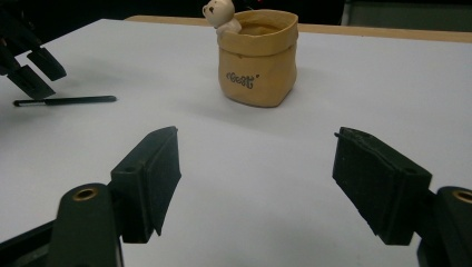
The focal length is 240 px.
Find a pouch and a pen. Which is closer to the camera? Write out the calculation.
Pouch: pixel (258, 61), depth: about 21.9 cm
Pen: pixel (68, 100), depth: about 31.0 cm
Compare the depths: 21.9 < 31.0
Closer: pouch
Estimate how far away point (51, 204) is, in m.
0.20
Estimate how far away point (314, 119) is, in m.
0.23
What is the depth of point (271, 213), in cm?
16.6
